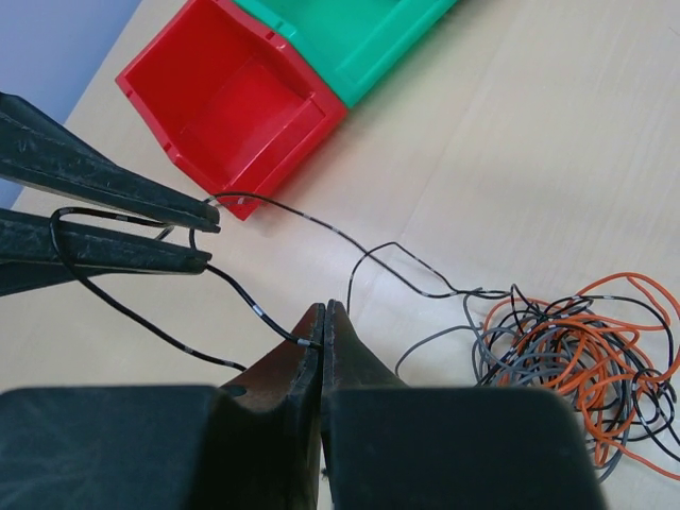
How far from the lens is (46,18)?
21.10 inches

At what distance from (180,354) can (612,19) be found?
0.405m

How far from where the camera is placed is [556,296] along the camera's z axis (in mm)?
245

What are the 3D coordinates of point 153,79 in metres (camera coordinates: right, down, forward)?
(-0.175, -0.166, 0.386)

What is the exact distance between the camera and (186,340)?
348mm

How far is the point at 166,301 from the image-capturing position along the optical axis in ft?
1.219

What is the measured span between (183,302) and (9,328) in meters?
0.249

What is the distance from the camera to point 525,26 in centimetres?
31.0

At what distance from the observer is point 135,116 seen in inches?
19.14

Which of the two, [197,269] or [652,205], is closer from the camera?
[197,269]

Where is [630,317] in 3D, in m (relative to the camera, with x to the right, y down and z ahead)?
(0.157, 0.032, 0.227)

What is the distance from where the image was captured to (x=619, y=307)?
230 mm

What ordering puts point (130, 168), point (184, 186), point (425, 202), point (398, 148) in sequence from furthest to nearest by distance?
point (130, 168), point (184, 186), point (398, 148), point (425, 202)

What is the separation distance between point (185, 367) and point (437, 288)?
212 millimetres

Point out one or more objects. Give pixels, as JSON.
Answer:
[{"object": "cables", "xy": [574, 340]}]

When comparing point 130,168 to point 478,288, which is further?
point 130,168

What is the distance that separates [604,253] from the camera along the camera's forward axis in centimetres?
24.2

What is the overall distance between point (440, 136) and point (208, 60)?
0.245 meters
